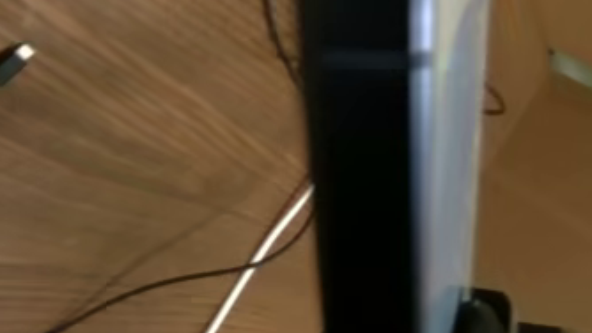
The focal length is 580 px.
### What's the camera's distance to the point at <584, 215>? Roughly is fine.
Close to 871 mm.

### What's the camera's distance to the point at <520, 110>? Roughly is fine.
Close to 948 mm.

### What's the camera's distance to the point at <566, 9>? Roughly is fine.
Close to 737 mm.

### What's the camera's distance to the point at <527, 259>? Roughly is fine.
Close to 891 mm.

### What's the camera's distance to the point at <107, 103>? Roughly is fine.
Close to 418 mm.

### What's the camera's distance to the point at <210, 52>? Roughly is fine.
Close to 451 mm.

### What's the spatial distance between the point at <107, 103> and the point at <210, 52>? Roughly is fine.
~84 mm

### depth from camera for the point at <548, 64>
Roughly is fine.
That's 930 mm.

